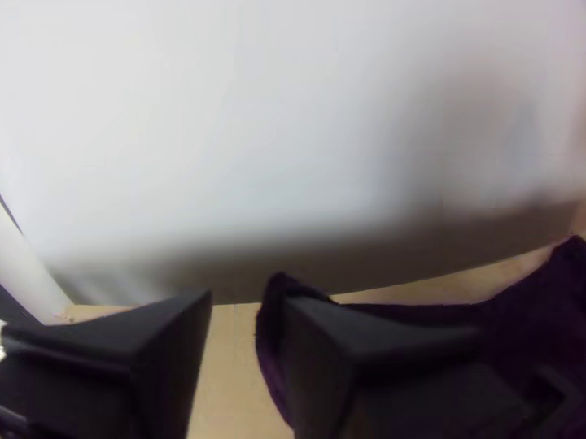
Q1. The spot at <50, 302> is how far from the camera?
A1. Depth: 64.3 cm.

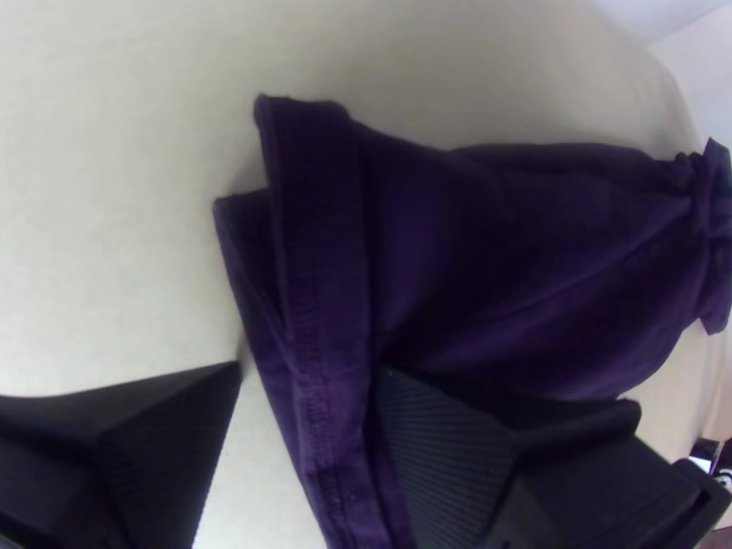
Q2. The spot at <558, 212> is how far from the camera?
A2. Depth: 15.3 cm.

